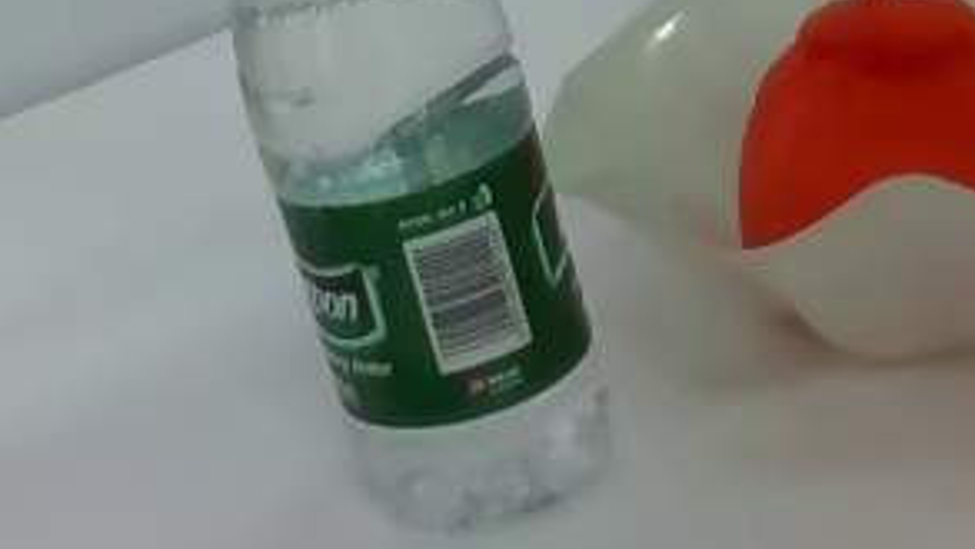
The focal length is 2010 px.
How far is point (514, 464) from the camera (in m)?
0.436
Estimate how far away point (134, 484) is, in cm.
51.5
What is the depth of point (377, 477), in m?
0.453
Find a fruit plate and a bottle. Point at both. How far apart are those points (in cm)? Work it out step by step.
Fruit plate: at (923, 267), depth ≈ 41.6 cm
Bottle: at (390, 118), depth ≈ 41.6 cm
Gap in the image plane ≈ 11.3 cm
Depth gap = 41.6 - 41.6 = 0.0 cm
Total distance = √(gap in the image plane² + depth gap²) = √(11.3² + 0.0²) = 11.3 cm
